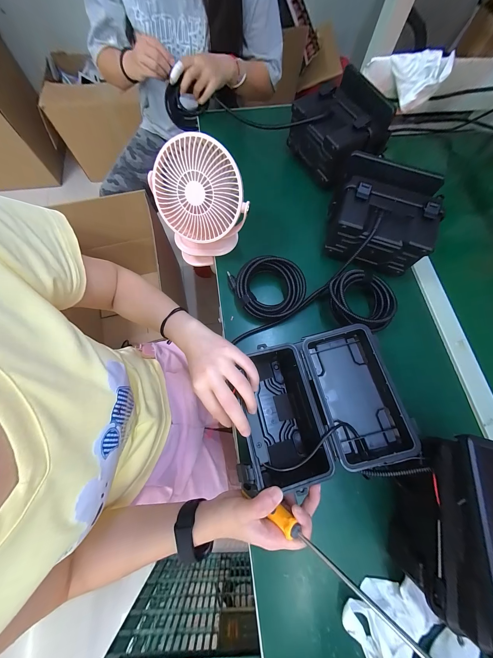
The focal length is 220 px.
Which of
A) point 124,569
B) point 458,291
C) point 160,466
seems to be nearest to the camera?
point 124,569

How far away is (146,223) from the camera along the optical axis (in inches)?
37.39

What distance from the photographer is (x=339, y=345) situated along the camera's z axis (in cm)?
34.3

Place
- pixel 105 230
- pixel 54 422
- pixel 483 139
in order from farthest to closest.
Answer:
pixel 105 230, pixel 483 139, pixel 54 422

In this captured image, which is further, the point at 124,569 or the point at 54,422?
the point at 124,569

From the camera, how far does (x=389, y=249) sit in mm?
381

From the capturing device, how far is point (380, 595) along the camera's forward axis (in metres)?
0.287

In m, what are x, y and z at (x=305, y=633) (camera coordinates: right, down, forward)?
(0.080, 0.409, 0.293)

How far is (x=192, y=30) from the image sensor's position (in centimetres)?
56.8

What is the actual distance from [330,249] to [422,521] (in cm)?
42.6

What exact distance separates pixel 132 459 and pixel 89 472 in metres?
0.173

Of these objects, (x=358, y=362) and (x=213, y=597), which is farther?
(x=213, y=597)

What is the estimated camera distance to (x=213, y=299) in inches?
51.62

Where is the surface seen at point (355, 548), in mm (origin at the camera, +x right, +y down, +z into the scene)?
(156, 312, 310)

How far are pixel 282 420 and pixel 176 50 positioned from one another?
0.958 metres

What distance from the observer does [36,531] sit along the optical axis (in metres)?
0.172

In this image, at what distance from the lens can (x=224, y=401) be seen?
25.8 cm

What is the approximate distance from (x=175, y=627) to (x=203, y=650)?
0.108 meters

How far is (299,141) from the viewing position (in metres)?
0.500

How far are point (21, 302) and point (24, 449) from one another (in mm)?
112

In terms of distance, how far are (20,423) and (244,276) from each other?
0.328m

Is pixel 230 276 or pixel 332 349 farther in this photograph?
pixel 230 276

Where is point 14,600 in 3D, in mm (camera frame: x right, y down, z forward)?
(-168, 198, 162)
